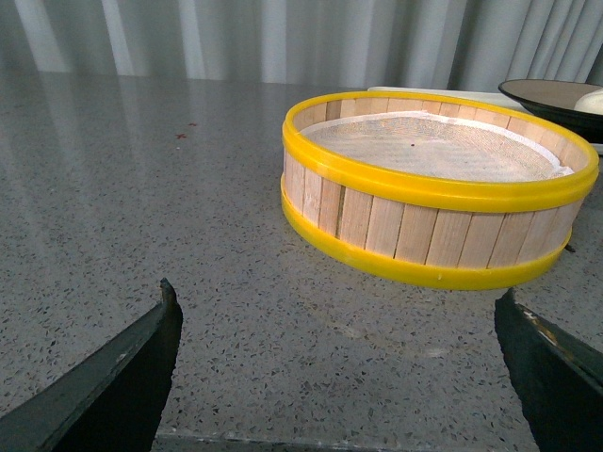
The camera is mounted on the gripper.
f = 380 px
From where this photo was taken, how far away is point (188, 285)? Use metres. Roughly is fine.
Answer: 0.21 metres
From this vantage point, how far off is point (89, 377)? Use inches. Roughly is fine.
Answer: 3 inches
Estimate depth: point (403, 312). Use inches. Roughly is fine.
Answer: 8 inches
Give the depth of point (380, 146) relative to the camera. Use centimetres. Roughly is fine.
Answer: 35 centimetres
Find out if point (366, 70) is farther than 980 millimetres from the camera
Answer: No
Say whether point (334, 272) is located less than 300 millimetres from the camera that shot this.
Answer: Yes
